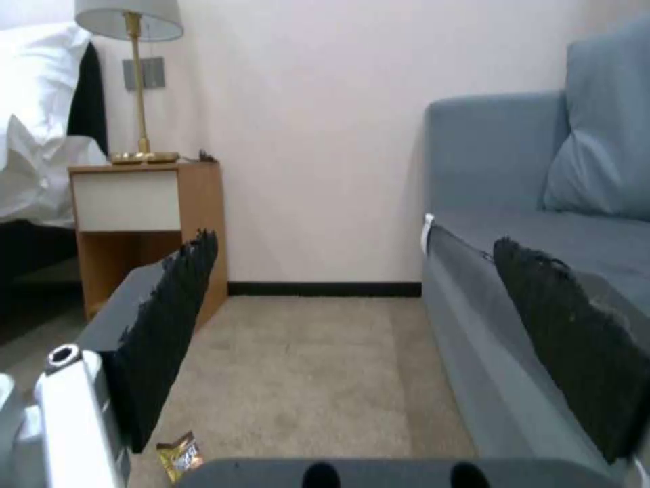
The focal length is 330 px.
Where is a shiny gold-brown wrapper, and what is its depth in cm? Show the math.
Location: (180, 455)
Edge pixels: (163, 464), (199, 449)
Size in the image = sqrt((199 - 163)^2 + (464 - 449)^2) = 39 px
Physical size: about 7.2 cm
Depth = focal length * physical size / size in the image = 330 * 7.2 / 39 = 60.9 cm
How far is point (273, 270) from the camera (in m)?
1.418
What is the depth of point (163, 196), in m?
1.074
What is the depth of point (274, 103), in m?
1.332
